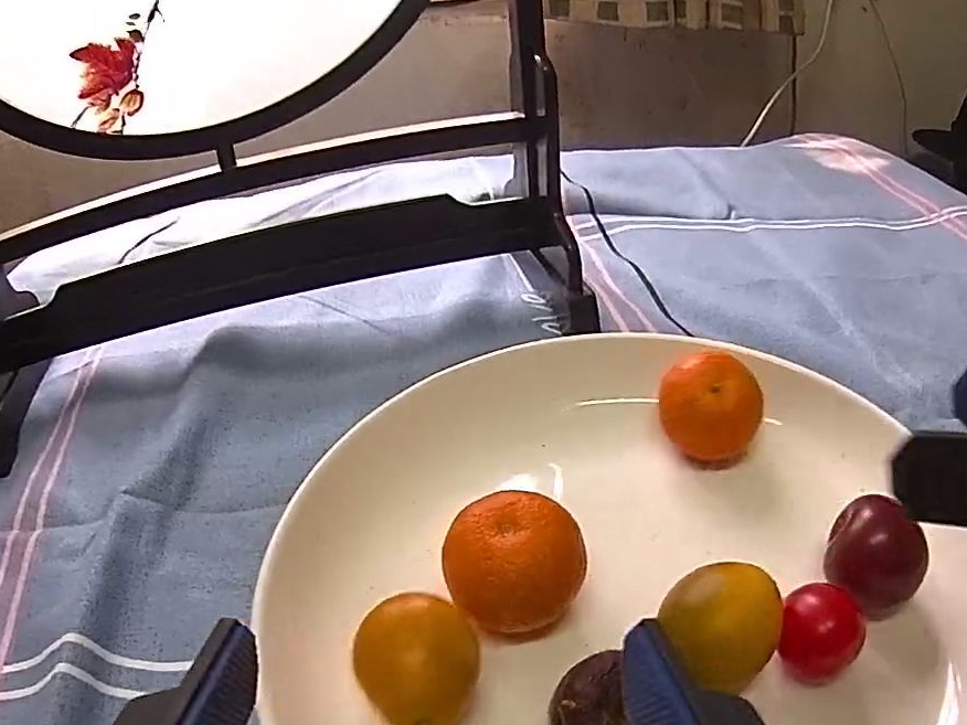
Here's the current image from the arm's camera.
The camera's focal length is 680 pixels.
Query: Suppose the yellow fruit @ <413, 644> stays put and the cherry tomato @ <824, 620> gets nudged toward it. Seen from the camera, does the cherry tomato @ <824, 620> slide right or left?
Result: left
Query: If this photo were mirrored by mistake, on which side of the yellow fruit @ <413, 644> would the cherry tomato @ <824, 620> appear, right or left?
Result: left
